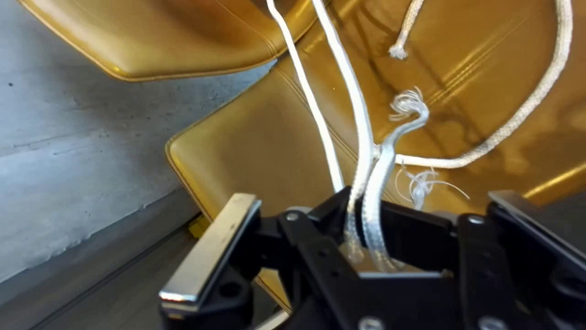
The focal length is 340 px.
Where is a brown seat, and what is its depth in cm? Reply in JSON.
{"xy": [151, 39], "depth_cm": 41.3}
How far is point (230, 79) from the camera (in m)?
0.914
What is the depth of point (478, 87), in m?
0.474
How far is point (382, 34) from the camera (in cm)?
49.7
